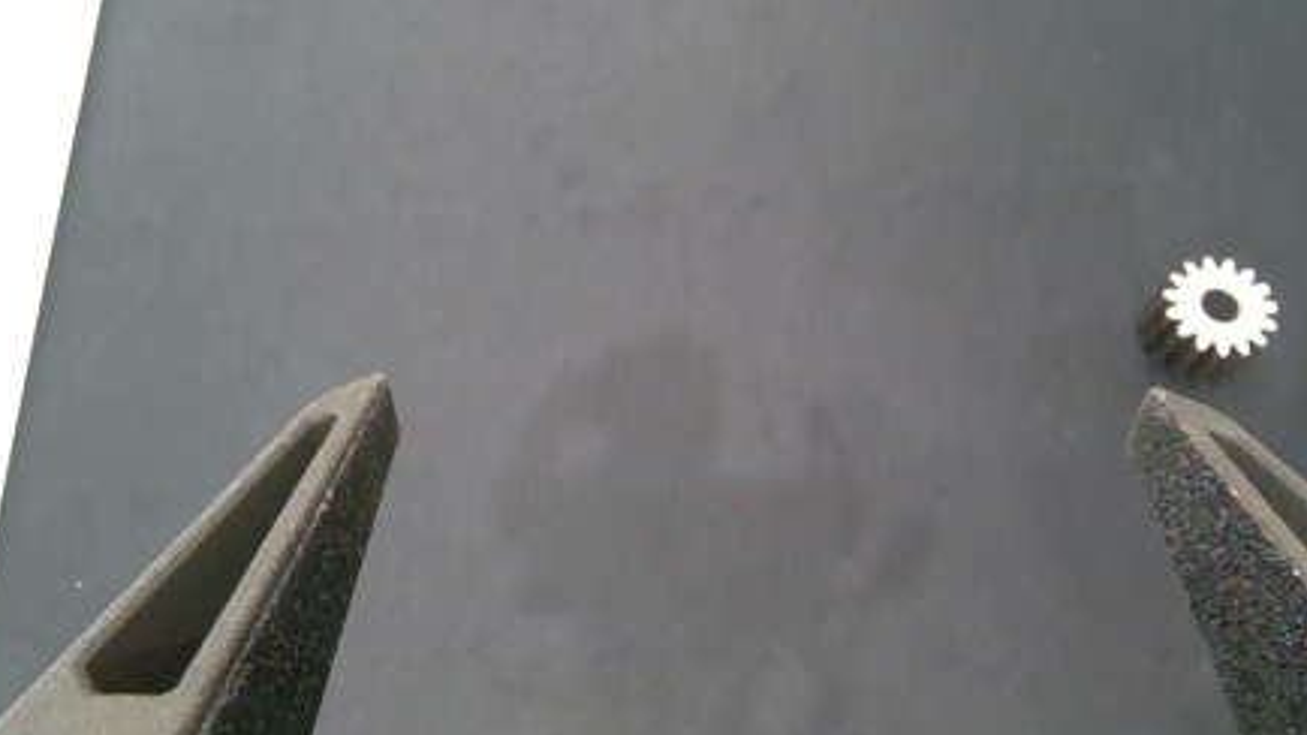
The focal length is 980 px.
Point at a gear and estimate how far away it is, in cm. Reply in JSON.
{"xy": [1209, 320], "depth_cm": 36.7}
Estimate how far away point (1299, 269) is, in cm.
40.6
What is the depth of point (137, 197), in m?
0.42
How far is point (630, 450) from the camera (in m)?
0.38
